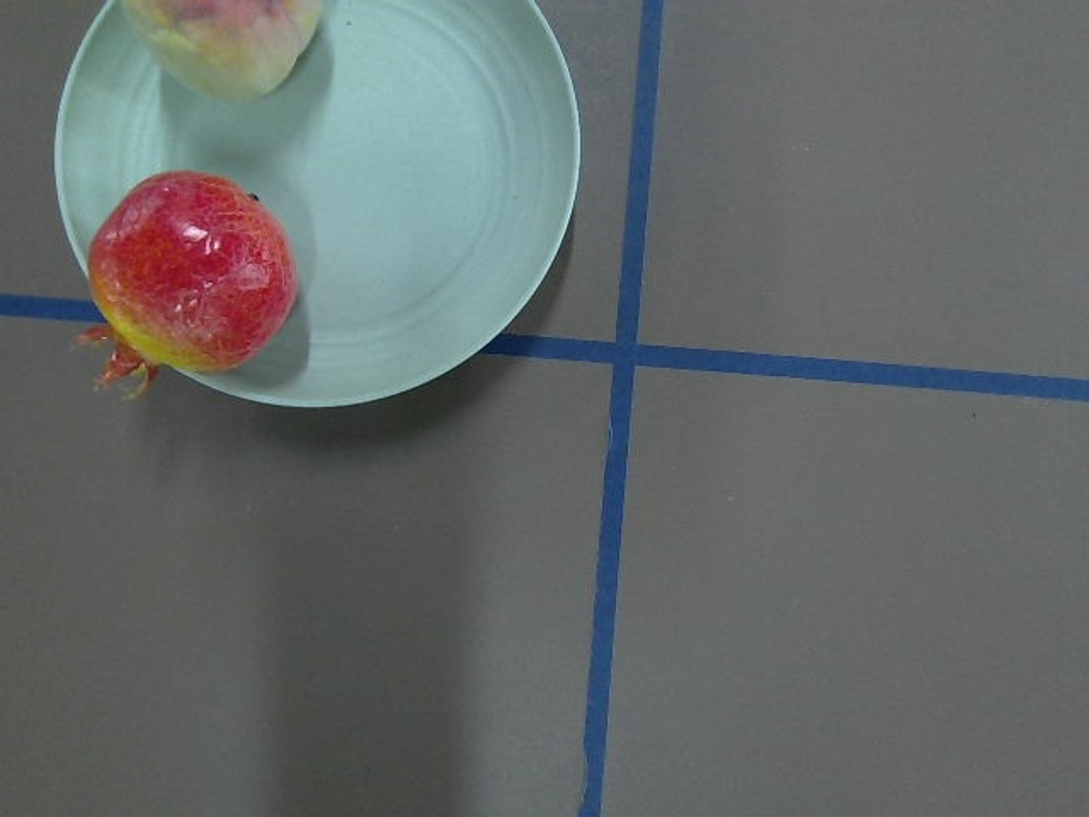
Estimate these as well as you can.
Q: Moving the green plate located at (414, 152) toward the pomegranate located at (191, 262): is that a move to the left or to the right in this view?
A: left
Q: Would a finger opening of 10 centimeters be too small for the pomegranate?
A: no
